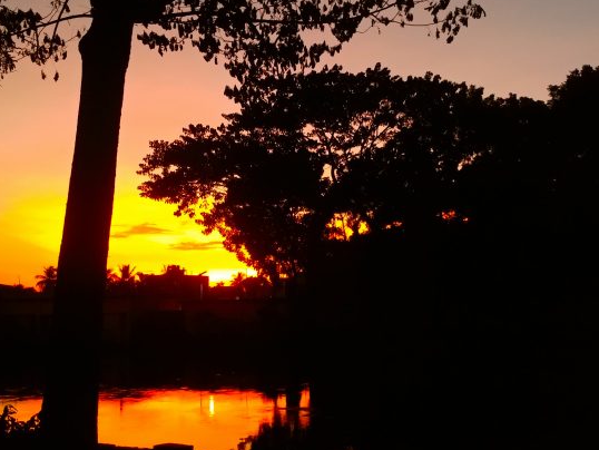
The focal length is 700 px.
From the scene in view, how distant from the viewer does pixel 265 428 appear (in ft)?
56.4

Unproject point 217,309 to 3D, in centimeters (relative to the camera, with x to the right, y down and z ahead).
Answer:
(-688, 707, 5849)

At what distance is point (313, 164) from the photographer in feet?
96.4

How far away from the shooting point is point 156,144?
32.1m

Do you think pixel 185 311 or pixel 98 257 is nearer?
pixel 98 257

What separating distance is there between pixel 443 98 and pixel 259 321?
22.2m

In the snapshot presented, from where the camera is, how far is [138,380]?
108 ft

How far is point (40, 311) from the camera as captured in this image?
174ft

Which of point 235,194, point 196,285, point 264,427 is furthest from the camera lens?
point 196,285

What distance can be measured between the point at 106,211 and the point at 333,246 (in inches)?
1003

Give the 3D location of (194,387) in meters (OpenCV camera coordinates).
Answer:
(-4.53, 6.99, 29.89)

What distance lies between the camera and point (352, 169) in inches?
1152

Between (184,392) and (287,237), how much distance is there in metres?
9.12

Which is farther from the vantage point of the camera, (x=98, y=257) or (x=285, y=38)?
(x=285, y=38)

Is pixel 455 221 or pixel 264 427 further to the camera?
pixel 455 221

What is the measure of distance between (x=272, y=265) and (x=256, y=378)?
7.49m

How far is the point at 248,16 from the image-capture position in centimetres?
950

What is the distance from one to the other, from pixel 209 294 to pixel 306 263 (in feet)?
138

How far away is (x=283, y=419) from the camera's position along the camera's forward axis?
18.9 meters

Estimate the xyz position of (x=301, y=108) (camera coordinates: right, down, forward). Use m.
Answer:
(0.06, -4.58, 27.68)

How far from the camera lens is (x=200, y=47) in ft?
33.3

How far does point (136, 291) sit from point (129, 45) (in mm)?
56018

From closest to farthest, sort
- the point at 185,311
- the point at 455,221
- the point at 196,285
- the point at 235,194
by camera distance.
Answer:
the point at 455,221
the point at 235,194
the point at 185,311
the point at 196,285
